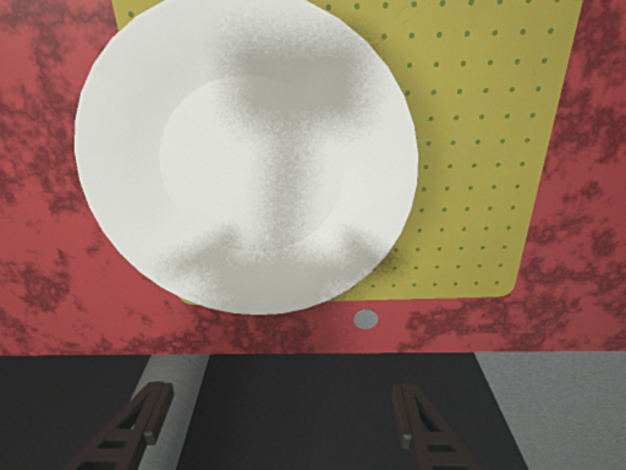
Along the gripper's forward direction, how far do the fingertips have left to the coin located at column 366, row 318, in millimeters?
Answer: About 227 millimeters.
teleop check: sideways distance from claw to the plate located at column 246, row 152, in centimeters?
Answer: Left: 4.5 centimeters.
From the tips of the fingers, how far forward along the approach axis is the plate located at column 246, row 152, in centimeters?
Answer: About 22.2 centimeters.
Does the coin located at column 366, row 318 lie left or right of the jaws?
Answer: Right.
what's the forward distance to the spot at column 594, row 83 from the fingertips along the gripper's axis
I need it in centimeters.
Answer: About 23.0 centimeters.
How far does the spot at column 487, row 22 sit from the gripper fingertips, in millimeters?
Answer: About 271 millimeters.
